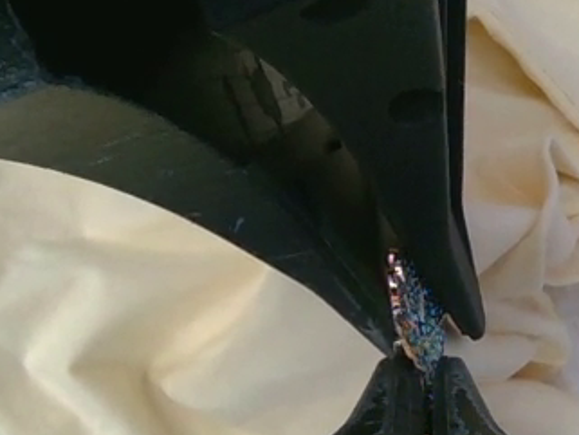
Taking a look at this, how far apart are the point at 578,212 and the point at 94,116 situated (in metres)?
0.27

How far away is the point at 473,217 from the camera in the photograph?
316 mm

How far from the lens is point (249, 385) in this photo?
1.072ft

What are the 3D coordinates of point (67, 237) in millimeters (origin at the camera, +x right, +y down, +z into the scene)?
(-84, 8, 327)

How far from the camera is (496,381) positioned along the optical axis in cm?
32.2

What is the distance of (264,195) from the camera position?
123 millimetres

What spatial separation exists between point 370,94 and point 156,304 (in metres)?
0.23

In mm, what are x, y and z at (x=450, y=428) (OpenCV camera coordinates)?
(21, 28, 101)

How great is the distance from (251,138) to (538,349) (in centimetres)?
23.3

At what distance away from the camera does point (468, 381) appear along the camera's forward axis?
0.405ft

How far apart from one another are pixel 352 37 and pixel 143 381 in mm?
258

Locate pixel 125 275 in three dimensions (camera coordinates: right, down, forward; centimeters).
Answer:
(-6.1, 2.3, 31.5)

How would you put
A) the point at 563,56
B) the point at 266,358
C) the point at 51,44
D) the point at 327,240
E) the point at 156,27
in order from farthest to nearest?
the point at 266,358
the point at 563,56
the point at 327,240
the point at 156,27
the point at 51,44

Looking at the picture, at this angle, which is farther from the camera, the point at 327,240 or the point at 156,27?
the point at 327,240

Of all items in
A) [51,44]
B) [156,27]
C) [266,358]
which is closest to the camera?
[51,44]

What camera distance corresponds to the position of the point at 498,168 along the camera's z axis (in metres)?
0.32

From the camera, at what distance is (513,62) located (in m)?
0.31

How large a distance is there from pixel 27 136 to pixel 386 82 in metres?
0.04

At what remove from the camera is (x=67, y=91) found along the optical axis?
8.7 cm

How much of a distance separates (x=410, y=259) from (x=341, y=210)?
0.64 inches

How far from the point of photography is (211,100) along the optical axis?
0.12 meters

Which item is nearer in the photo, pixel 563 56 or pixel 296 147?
pixel 296 147
